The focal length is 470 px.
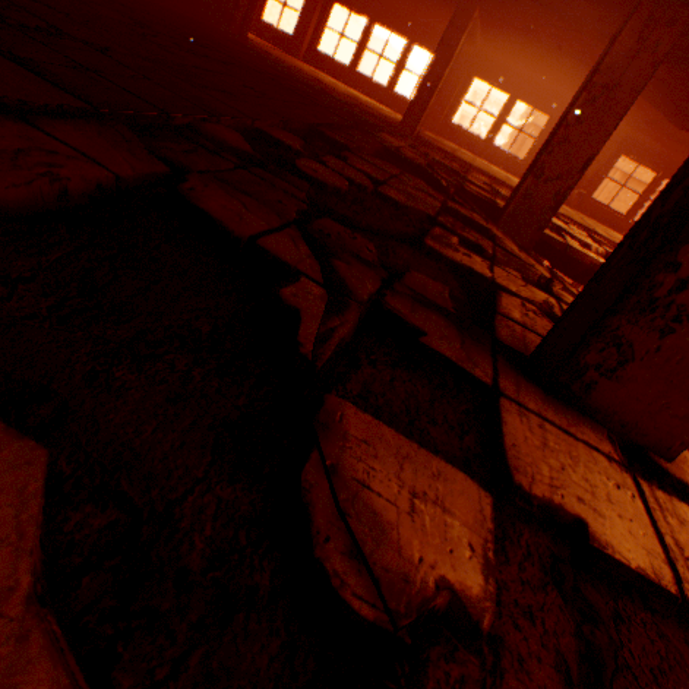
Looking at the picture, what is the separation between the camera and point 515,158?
14.9m

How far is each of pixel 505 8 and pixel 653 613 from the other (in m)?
10.2

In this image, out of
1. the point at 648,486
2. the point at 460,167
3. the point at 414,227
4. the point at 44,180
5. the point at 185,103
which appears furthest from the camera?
the point at 460,167

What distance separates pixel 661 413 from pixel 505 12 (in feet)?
31.6

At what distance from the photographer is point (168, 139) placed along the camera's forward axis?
2.60 metres

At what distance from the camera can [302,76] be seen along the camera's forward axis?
32.5 ft

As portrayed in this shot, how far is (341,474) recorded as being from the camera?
102 centimetres

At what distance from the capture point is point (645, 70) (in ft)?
17.6

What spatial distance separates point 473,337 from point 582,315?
445mm

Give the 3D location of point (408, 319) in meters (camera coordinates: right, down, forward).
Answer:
(0.26, -0.10, 1.89)

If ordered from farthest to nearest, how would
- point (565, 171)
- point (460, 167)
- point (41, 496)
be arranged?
1. point (460, 167)
2. point (565, 171)
3. point (41, 496)

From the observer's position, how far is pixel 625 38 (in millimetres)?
5289

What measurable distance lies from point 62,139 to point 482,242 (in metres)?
3.14

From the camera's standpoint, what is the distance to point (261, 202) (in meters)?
2.38

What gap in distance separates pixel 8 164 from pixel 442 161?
8.95m

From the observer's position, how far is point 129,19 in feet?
17.2

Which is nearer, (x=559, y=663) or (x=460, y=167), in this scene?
(x=559, y=663)

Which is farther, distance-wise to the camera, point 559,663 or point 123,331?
point 123,331

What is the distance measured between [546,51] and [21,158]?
1180cm

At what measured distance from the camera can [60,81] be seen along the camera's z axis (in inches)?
90.5

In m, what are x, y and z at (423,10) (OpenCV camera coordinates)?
(2.21, -9.36, 13.02)

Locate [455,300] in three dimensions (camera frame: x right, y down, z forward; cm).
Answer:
(65, -26, 277)

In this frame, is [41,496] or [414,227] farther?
[414,227]
